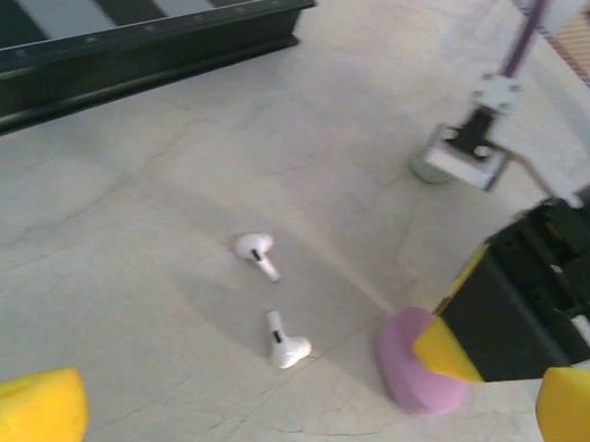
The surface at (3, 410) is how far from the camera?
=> Along the camera's viewing axis, the surface at (3, 410) is 2.8 inches out.
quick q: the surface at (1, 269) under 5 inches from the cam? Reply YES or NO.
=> NO
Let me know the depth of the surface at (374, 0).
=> Along the camera's viewing axis, the surface at (374, 0) is 20.6 inches out.
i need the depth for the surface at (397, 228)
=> The camera sees the surface at (397, 228) at a depth of 12.9 inches.
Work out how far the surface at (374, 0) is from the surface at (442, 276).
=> The distance of the surface at (374, 0) from the surface at (442, 276) is about 14.3 inches.
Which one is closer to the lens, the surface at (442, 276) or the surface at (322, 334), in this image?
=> Looking at the surface at (442, 276) and the surface at (322, 334), what sits nearer the lens is the surface at (322, 334).
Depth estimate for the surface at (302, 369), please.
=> The picture puts the surface at (302, 369) at a depth of 9.6 inches.
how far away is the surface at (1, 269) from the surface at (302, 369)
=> The straight-line distance between the surface at (302, 369) and the surface at (1, 269) is 6.3 inches.
